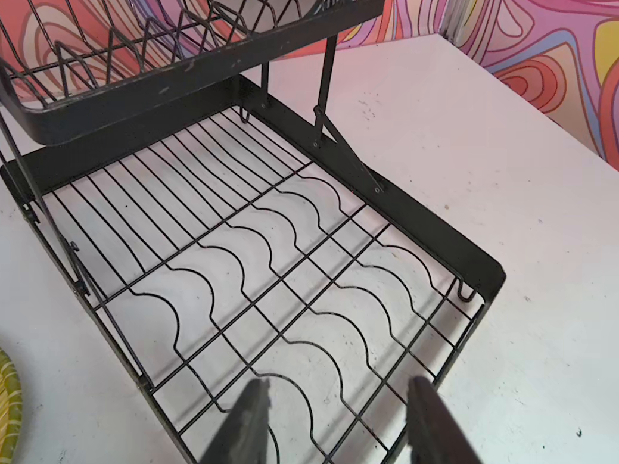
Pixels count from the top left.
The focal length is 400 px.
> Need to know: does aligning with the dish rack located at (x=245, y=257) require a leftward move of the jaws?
yes
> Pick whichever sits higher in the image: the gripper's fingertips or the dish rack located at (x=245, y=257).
the dish rack located at (x=245, y=257)
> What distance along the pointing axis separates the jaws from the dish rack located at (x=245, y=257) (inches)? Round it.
approx. 11 in
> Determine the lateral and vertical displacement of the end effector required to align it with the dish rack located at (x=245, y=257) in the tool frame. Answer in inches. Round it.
4 in left, 6 in down
